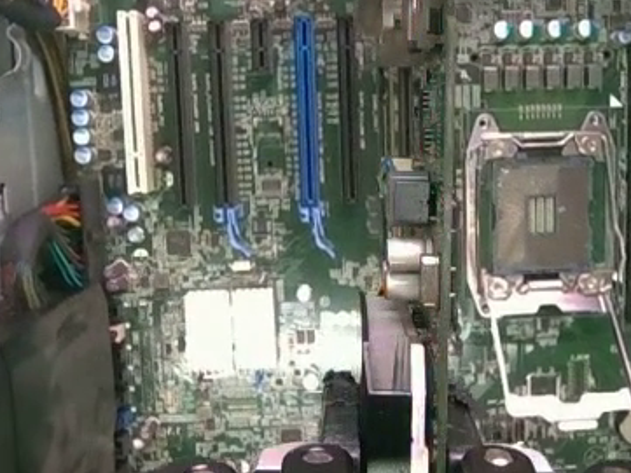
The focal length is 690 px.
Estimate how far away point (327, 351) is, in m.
0.35
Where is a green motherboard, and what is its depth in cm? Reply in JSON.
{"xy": [233, 292], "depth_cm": 34.4}
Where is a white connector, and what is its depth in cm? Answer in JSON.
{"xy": [128, 21], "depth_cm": 32.0}
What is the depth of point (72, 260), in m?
0.32
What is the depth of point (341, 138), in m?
0.34
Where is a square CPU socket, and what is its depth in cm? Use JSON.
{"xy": [540, 192], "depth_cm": 34.6}
